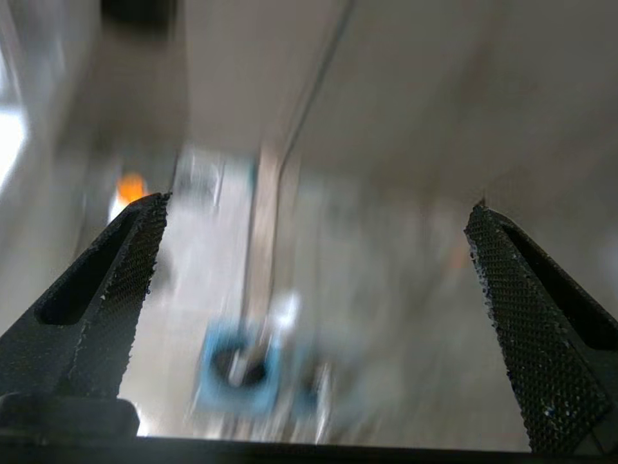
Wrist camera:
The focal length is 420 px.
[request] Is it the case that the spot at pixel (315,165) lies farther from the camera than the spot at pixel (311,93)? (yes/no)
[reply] yes
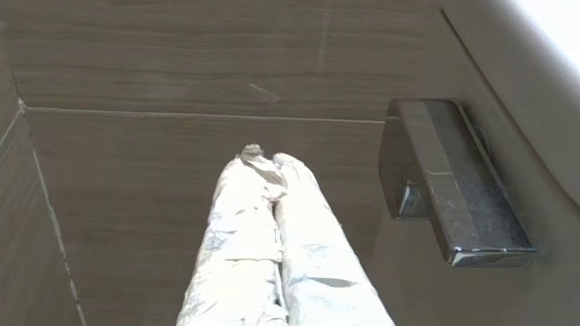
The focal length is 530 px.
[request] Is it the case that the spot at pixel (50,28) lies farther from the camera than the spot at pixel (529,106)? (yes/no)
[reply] yes
